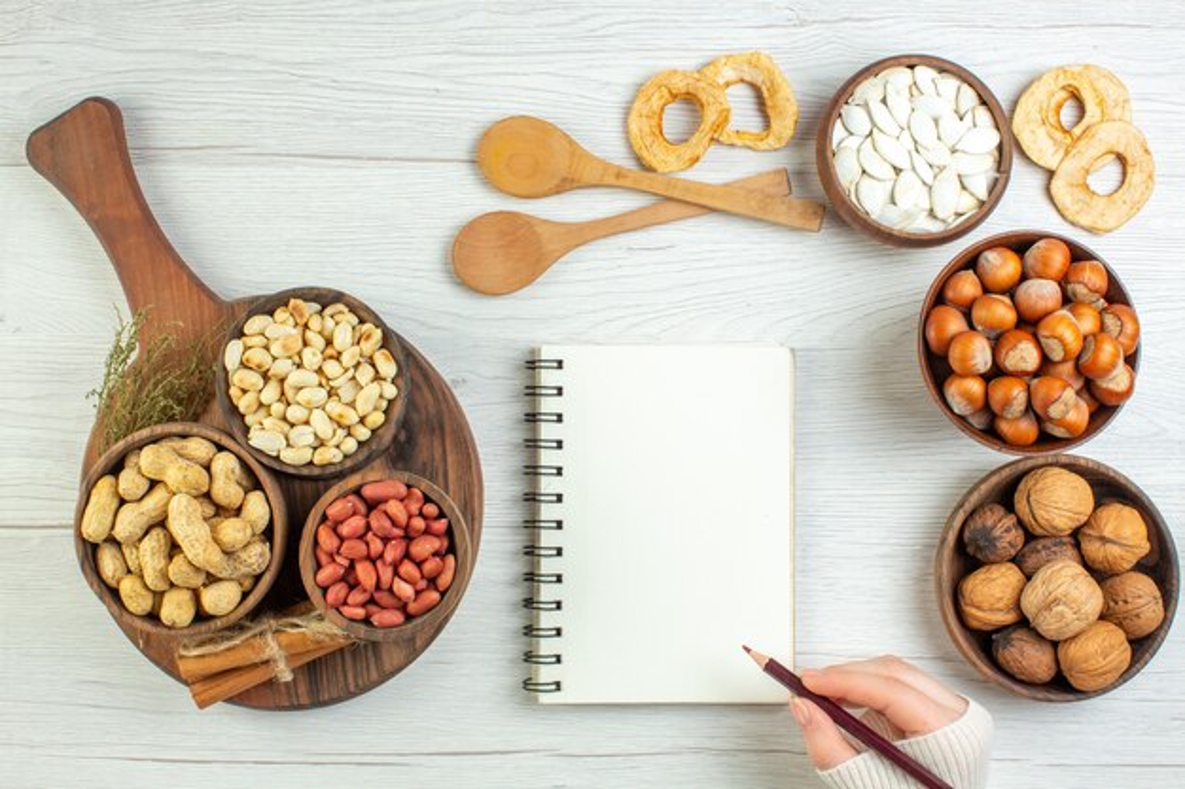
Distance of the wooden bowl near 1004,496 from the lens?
I'd estimate 92.0 cm.
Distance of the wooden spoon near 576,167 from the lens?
I'd estimate 93.3 cm.
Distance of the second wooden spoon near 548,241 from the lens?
I'd estimate 93.2 cm.
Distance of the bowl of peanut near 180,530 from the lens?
I'd estimate 81.7 cm.
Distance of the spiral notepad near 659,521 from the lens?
I'd estimate 92.9 cm.
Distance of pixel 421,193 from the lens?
I'd estimate 94.2 cm.
